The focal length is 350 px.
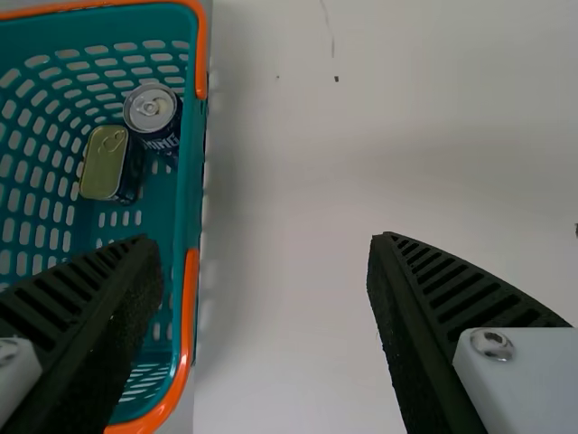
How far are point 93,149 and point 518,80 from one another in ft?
1.603

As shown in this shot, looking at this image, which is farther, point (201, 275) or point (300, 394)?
point (201, 275)

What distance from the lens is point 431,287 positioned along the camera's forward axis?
0.297 ft

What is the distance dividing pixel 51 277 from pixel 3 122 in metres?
0.399

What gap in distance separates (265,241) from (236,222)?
3.2 cm

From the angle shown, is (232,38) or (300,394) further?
(232,38)

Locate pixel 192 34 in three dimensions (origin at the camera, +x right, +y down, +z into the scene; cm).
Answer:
(-8.2, -15.0, 29.7)

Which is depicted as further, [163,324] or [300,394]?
[163,324]

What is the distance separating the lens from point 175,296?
0.787 ft

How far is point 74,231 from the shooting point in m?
0.455

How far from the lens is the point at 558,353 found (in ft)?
0.212

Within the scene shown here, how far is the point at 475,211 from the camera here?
29.7 cm

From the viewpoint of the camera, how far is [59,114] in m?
0.444

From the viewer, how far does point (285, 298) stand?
11.62 inches

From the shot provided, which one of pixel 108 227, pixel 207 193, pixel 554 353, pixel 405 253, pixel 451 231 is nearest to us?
pixel 554 353

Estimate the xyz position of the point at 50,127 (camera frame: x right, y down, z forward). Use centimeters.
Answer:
(-29.8, -10.5, 43.4)

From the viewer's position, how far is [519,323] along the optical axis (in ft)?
0.255

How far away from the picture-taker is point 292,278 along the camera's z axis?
0.299 meters

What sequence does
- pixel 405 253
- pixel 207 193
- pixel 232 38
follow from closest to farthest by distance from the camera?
pixel 405 253 → pixel 207 193 → pixel 232 38

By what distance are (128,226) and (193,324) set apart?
11.18 inches

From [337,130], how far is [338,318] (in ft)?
0.550

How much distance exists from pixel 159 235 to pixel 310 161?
9.98 inches

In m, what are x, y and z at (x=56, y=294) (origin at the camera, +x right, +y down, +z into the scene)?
(-0.057, 0.020, 0.086)
